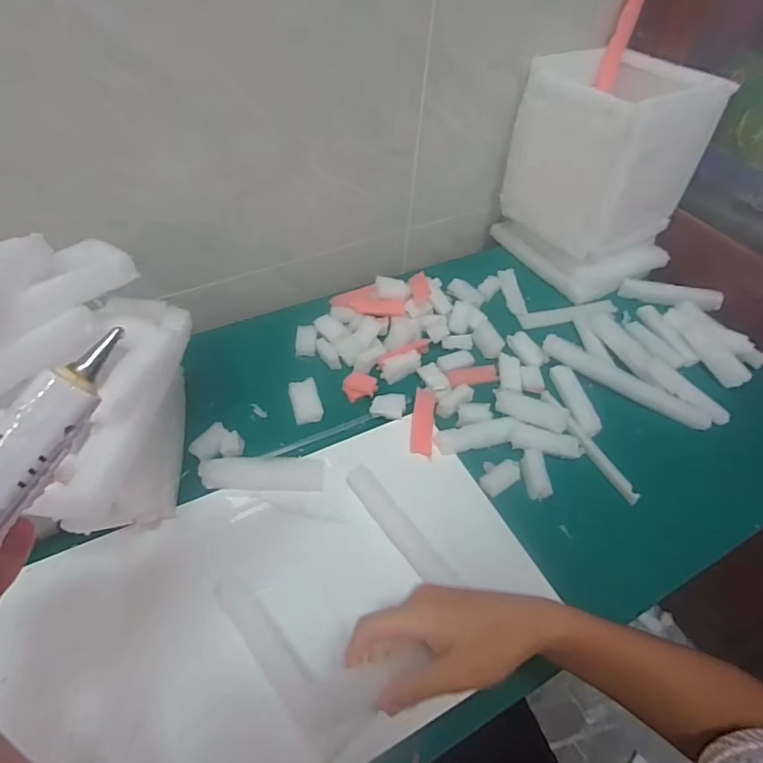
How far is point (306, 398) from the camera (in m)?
0.652
